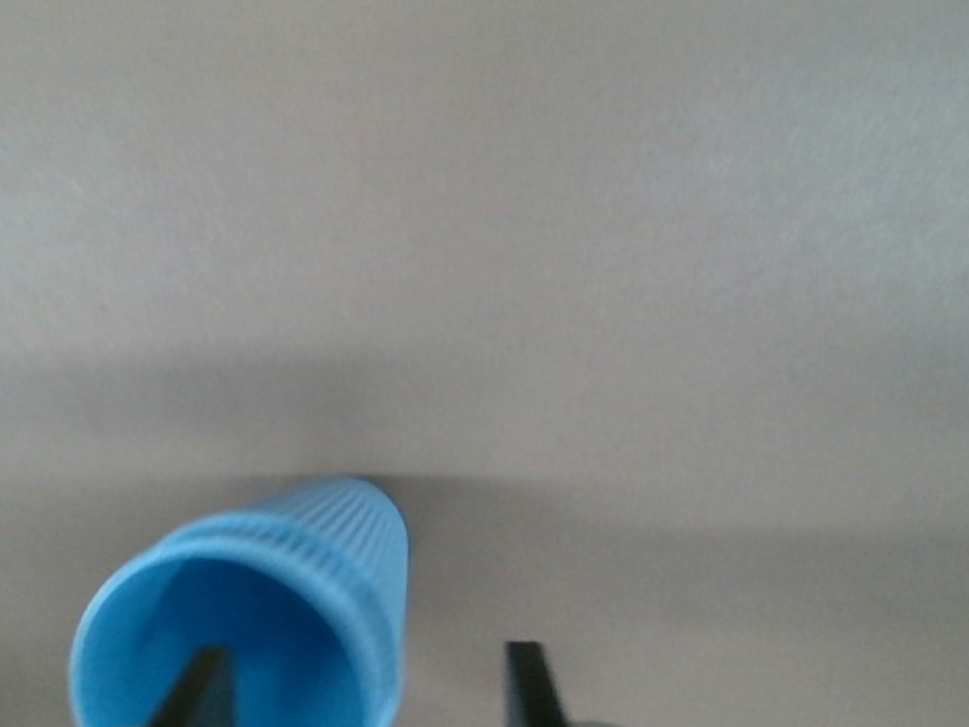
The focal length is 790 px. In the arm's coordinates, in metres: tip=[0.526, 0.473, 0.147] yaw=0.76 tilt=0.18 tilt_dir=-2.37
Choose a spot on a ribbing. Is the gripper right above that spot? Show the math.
Ribbing: pixel (344, 535)
Where the gripper would land: (457, 496)
Offset right in the picture: about -0.023 m
Offset up in the picture: about 0.009 m (measured in the arm's xy plane; from this camera angle, the point appears below the landing spot)
Picture right, in the arm's axes = (cos(yaw), sin(yaw)) = (cos(0.76), sin(0.76)) = (0.725, 0.689)
Picture up, in the arm's axes = (-sin(yaw), cos(yaw)) = (-0.689, 0.725)
Move = offset right * picture right + offset up * picture up = -0.023 * (0.725, 0.689) + 0.009 * (-0.689, 0.725) = (-0.023, -0.009) m
Goal = tip + move = (0.526, 0.473) + (-0.023, -0.009) = (0.503, 0.464) m
Length of the move = sqrt((-0.023)^2 + (-0.009)^2) = 0.025 m
Lined up (within 0.02 m)? 0.025 >= 0.02, so no
